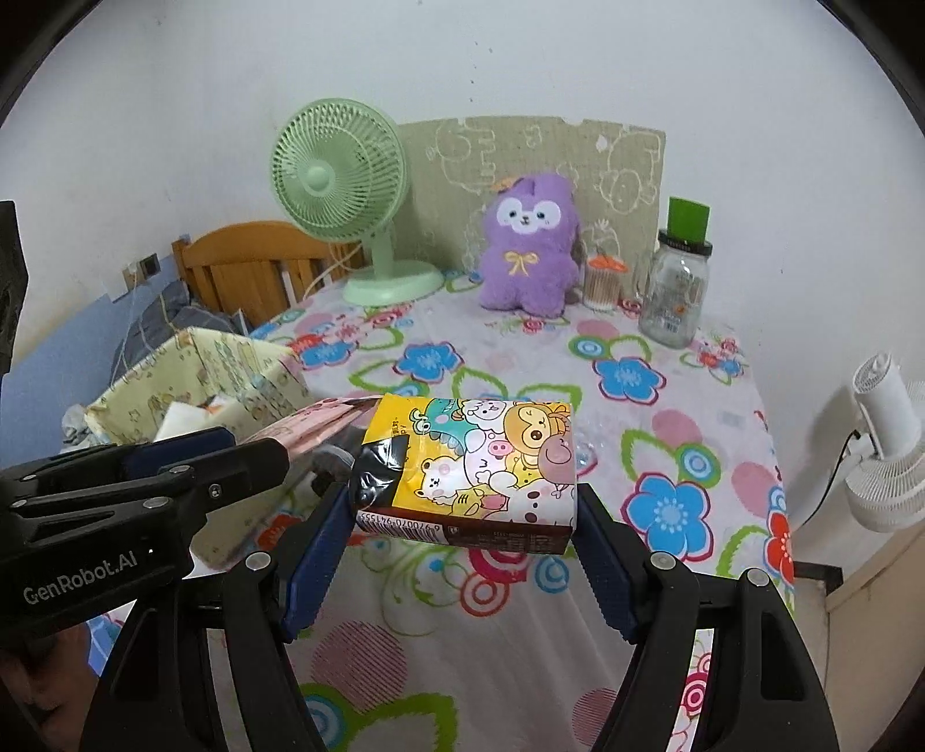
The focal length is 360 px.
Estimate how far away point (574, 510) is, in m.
0.096
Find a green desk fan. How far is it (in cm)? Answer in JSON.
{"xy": [339, 155], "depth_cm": 34.4}
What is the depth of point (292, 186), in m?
0.392
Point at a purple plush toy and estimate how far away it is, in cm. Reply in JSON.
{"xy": [528, 270], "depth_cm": 43.7}
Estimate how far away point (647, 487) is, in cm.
24.1
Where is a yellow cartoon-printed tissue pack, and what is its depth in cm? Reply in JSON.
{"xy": [483, 474], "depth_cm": 10.9}
